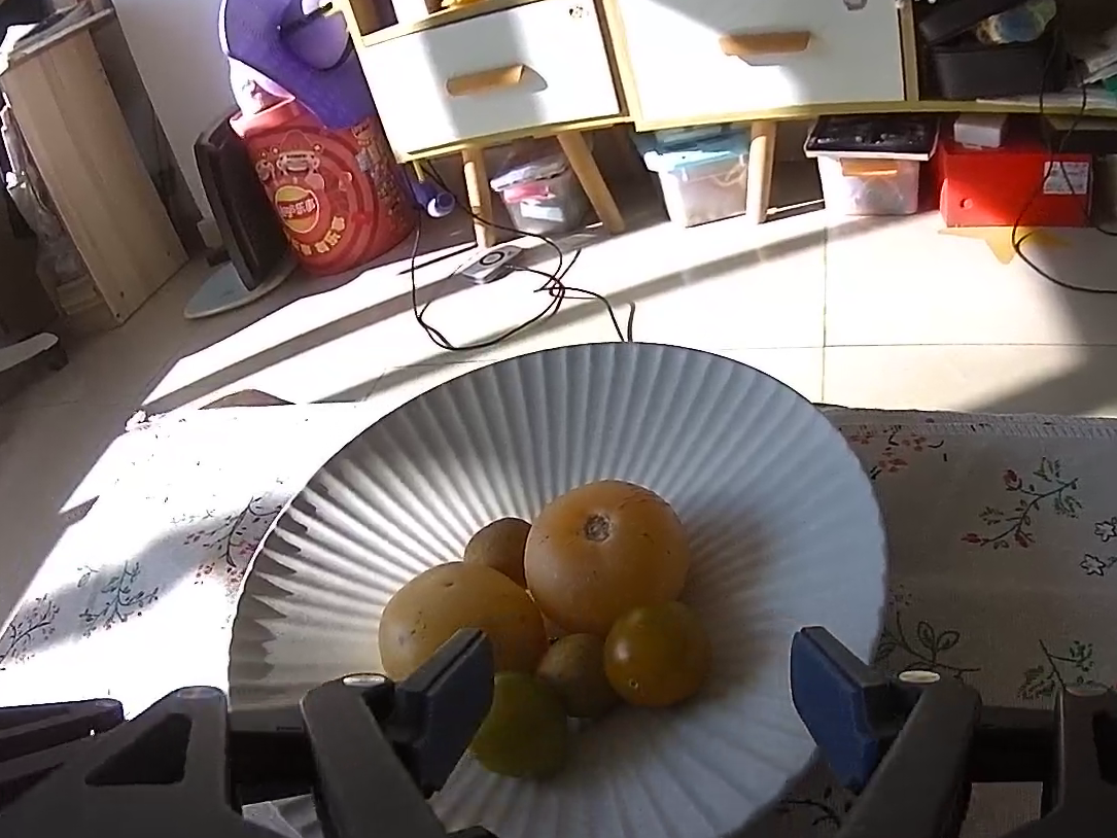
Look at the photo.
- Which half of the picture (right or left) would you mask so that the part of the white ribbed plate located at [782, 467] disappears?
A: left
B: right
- B
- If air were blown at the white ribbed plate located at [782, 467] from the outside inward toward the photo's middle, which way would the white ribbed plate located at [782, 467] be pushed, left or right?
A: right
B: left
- B
